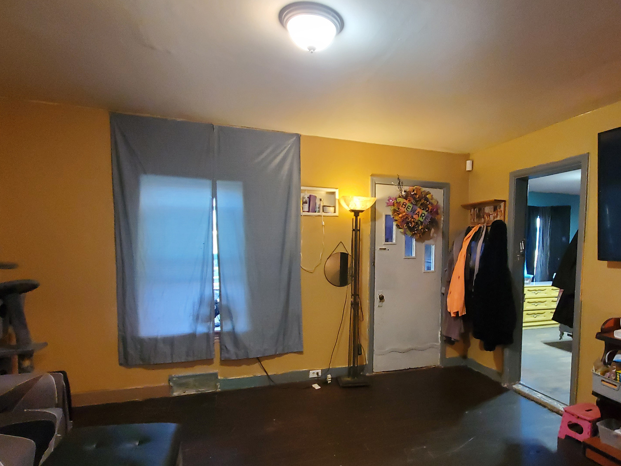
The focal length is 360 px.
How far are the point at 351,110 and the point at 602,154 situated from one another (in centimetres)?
187

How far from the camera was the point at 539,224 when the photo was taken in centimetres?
568

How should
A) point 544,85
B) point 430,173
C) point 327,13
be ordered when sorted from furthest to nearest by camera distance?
1. point 430,173
2. point 544,85
3. point 327,13

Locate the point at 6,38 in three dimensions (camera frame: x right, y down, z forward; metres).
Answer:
(-1.55, -0.98, 2.35)

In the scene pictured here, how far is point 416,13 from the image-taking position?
174 cm

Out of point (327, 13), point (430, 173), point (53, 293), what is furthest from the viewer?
point (430, 173)

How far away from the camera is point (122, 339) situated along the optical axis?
3.26 metres

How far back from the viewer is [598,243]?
230 cm

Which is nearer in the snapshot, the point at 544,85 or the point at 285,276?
the point at 544,85

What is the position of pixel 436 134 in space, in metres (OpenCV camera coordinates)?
(1.25, -0.92, 3.42)

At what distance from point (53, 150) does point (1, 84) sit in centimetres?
48

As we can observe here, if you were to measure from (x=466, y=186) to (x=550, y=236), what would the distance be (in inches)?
114

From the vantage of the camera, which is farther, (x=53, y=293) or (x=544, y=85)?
(x=53, y=293)

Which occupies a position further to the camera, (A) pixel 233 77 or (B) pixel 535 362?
(B) pixel 535 362

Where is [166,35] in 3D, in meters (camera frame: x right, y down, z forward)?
(-0.70, -0.98, 2.15)

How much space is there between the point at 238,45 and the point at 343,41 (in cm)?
57

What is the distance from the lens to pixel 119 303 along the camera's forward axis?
129 inches

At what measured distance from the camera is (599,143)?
2.32 meters

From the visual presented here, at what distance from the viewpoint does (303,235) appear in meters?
3.64

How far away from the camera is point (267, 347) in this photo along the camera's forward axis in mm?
3434

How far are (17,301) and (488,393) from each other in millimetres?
3751

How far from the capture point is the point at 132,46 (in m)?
2.30

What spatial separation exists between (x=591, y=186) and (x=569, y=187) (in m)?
3.21
